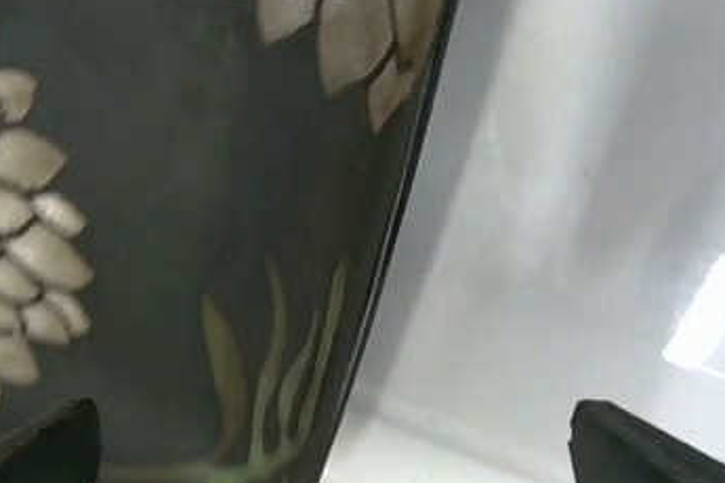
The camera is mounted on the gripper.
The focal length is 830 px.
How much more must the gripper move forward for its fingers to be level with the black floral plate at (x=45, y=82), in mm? 60mm
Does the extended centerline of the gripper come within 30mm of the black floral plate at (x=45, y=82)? Nope
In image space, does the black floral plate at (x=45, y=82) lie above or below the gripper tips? Above
